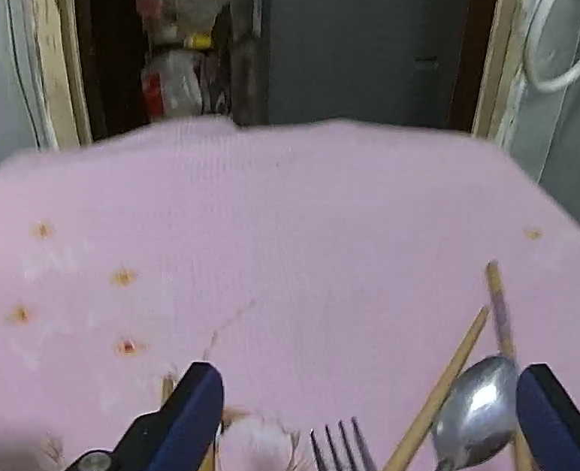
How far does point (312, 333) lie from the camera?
0.748 feet

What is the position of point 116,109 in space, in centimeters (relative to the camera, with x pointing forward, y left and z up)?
(135.0, 55.6, 39.2)

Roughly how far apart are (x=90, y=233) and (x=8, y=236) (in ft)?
0.209

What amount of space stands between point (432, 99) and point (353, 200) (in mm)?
921

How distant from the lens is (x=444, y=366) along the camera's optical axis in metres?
0.209

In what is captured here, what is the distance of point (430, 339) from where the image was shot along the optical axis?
8.81 inches

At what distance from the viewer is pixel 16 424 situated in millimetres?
181

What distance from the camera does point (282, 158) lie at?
1.134 feet

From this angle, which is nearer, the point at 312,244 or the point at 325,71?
the point at 312,244

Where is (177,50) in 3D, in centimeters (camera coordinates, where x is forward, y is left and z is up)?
(160.9, 44.1, 68.6)

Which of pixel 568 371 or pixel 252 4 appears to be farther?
pixel 252 4

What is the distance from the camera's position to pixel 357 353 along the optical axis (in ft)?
0.717

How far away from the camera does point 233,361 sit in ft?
0.706

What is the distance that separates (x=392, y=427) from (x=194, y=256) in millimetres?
147

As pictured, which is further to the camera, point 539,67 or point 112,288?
point 539,67

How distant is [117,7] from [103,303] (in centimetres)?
123.1

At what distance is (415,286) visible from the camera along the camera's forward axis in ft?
0.835

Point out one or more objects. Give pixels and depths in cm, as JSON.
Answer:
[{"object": "fork", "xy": [351, 469], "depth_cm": 17.1}, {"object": "spoon", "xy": [472, 421], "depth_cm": 17.2}]
